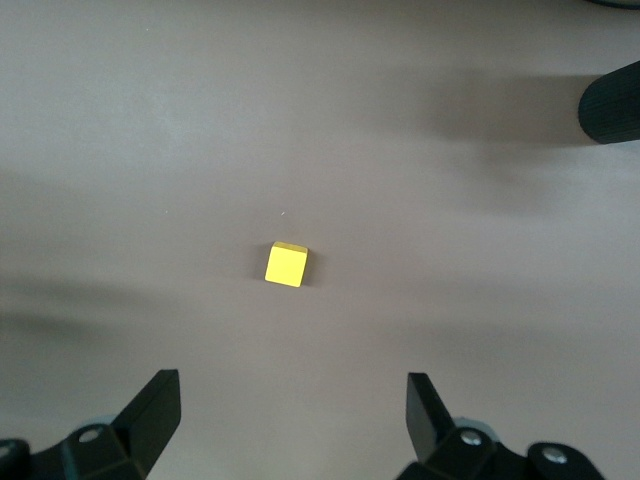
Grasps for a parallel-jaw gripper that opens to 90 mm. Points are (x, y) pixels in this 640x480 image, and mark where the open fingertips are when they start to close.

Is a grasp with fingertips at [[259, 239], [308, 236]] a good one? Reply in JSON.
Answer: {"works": false, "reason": "slips"}

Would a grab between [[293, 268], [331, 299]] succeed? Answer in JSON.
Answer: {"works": false, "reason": "finger_hits_object"}

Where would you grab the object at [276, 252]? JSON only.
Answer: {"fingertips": [[264, 257], [311, 267]]}

